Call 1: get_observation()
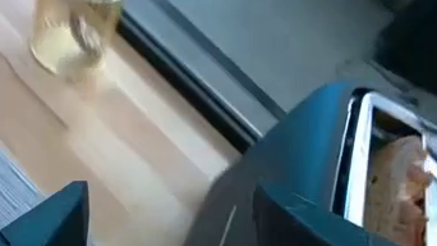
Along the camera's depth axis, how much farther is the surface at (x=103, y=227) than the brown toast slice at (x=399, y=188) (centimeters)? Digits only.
9.9
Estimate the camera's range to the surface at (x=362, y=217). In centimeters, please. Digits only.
21.2
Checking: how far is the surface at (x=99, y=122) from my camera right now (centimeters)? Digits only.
38.0
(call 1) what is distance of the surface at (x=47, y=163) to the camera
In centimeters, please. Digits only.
33.3
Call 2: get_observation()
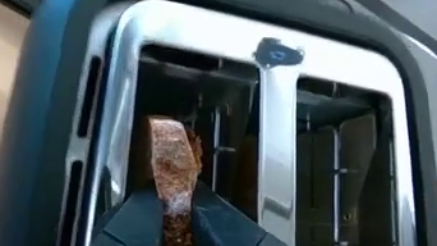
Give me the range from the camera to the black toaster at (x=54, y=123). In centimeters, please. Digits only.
8.9
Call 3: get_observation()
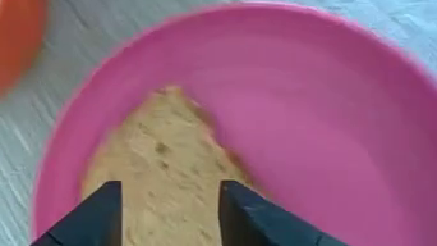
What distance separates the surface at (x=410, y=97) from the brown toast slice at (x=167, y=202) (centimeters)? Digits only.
10.7
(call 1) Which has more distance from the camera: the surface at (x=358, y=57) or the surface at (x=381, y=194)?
surface at (x=358, y=57)
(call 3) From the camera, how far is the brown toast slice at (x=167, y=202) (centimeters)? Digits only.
18.8
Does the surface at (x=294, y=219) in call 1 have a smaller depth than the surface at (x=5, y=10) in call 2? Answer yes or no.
yes
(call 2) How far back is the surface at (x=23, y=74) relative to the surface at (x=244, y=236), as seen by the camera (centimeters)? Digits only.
2.4
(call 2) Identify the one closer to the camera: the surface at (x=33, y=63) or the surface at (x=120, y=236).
surface at (x=120, y=236)
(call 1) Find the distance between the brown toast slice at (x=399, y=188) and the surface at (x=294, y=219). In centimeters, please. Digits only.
15.9
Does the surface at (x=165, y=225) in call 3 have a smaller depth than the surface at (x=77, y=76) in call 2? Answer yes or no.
no
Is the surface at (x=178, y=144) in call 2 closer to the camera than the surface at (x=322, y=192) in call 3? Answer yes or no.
yes
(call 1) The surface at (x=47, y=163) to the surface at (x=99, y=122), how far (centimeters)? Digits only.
6.7
